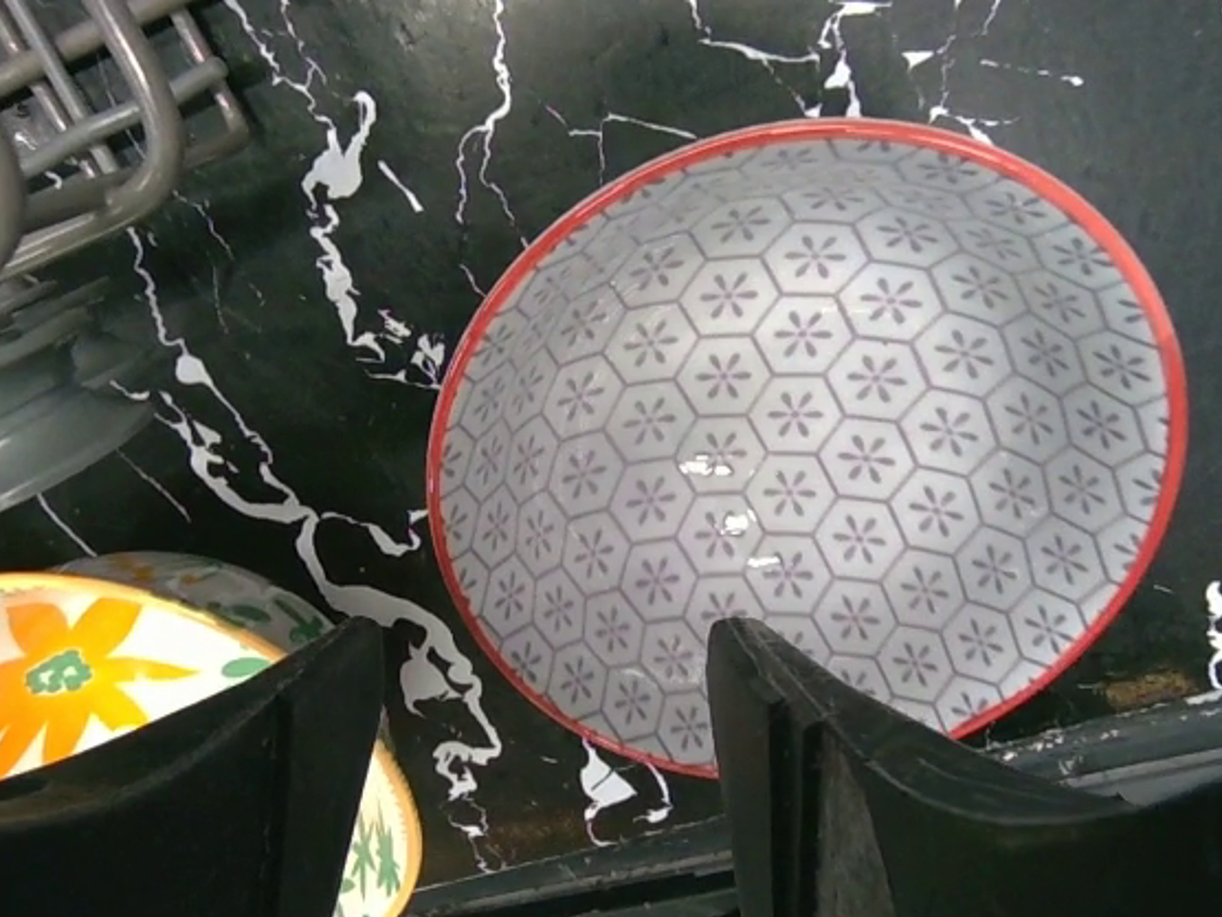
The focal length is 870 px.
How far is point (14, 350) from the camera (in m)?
0.094
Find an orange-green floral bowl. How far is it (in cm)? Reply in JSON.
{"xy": [16, 671], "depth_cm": 20.4}
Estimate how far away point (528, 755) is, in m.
0.246
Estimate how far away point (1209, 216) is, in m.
0.166
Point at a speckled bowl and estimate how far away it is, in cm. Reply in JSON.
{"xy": [827, 379], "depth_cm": 17.3}
